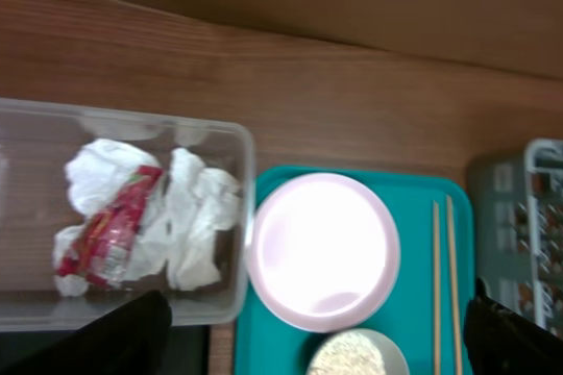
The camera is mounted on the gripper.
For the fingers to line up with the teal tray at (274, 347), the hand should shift 5 cm to the left.
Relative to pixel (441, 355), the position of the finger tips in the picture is higher.
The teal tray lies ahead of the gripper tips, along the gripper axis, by 20 cm.
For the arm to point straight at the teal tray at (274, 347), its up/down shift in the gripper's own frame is 27 cm down.
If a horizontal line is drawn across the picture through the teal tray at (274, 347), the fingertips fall above it.
